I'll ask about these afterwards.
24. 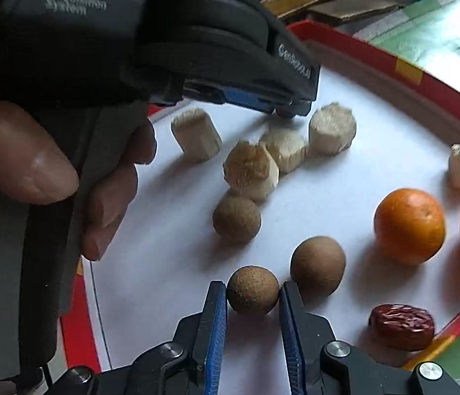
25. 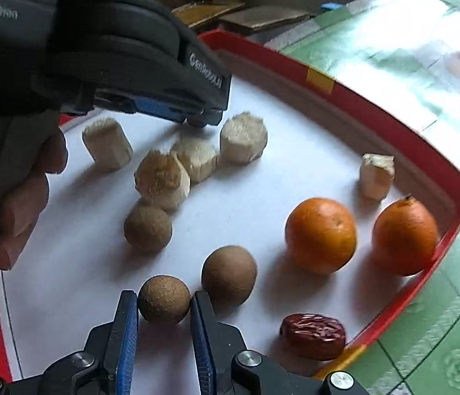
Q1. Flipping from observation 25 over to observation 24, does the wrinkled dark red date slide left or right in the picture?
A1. Right.

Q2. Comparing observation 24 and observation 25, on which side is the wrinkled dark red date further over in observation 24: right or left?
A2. Right.

